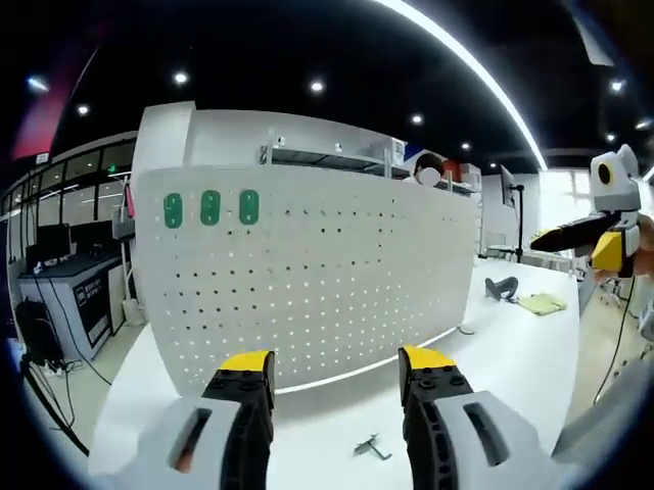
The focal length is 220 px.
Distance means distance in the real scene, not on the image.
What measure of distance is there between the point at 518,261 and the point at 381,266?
207.1cm

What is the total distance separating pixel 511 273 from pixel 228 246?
155.4cm

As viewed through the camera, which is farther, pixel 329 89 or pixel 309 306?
pixel 329 89

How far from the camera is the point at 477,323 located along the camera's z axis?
0.534 metres

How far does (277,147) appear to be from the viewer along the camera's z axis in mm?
1947

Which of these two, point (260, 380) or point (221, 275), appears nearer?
point (260, 380)

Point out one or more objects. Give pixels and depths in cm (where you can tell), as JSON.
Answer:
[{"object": "perforated mounting plate", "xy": [307, 271], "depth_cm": 30.5}, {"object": "white desk", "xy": [511, 357]}, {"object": "hook assembly", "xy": [371, 447]}]

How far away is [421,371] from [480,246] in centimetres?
512.9

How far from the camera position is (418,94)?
7.528ft

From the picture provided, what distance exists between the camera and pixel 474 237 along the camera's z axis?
19.46 inches

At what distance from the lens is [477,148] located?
352.7cm

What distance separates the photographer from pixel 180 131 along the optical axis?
5.654 feet

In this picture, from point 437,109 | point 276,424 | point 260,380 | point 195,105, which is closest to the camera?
point 260,380

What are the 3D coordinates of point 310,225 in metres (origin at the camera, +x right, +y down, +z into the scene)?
(-0.031, -0.034, 0.298)

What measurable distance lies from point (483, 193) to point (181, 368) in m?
6.003

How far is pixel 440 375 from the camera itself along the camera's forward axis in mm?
71

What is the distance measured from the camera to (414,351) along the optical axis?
0.313 ft

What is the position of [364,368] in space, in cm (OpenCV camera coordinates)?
(6.5, 24.2, 39.2)
